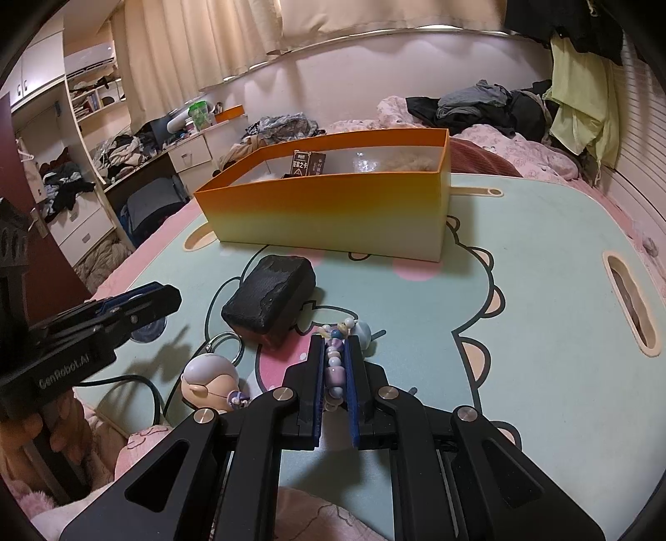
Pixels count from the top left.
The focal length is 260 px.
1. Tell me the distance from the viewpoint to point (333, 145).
It's about 257 mm away.
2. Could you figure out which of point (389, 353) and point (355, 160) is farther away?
Point (355, 160) is farther.
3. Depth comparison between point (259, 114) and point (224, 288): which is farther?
Point (259, 114) is deeper.
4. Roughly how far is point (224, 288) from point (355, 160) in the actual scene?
Estimated: 187 mm.
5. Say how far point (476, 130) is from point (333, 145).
I'd say 721 mm.
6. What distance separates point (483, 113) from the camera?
Point (483, 113) sits about 661 mm away.
